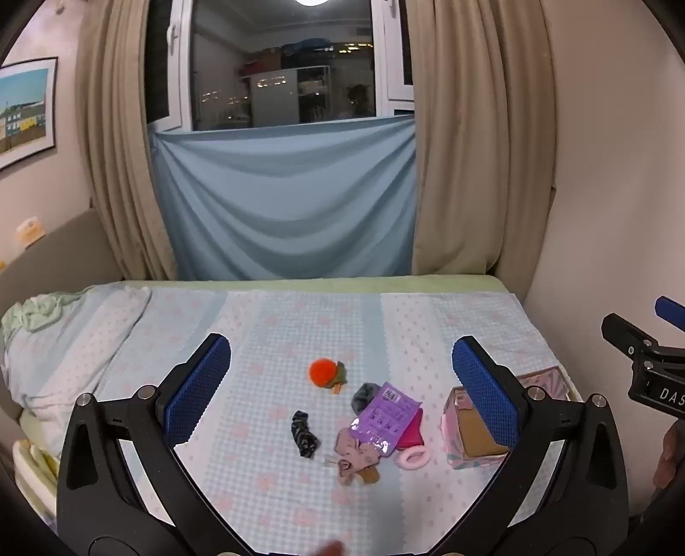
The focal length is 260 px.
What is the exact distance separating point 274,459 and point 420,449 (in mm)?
343

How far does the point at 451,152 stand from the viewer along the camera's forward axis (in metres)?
0.79

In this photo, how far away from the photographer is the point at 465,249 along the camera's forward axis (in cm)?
97.3

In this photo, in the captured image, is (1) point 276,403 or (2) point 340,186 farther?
(2) point 340,186

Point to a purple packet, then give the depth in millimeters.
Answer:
(383,417), 524 millimeters

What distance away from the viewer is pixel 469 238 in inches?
36.96

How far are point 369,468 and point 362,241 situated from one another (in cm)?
94.1

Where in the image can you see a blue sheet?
(291, 205)

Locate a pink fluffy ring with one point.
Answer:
(411, 460)

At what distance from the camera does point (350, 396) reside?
2.131 ft

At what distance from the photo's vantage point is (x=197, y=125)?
916mm

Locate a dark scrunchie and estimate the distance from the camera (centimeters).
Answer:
(304, 434), 50.2 centimeters

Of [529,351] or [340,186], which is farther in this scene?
[340,186]

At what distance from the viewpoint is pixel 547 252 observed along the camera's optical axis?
2.722ft

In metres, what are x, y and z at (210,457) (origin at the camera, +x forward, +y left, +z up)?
(0.472, 0.330, -0.480)

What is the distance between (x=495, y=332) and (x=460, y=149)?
2.108 feet

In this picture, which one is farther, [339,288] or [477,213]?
[339,288]

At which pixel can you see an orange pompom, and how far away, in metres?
(322, 371), 0.668 metres

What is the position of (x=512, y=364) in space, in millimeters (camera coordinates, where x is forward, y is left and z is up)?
(647, -530, -300)

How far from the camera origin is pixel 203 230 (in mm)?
1158

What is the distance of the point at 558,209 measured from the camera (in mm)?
732

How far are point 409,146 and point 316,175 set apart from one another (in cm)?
40.1

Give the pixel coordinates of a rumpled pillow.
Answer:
(64, 325)
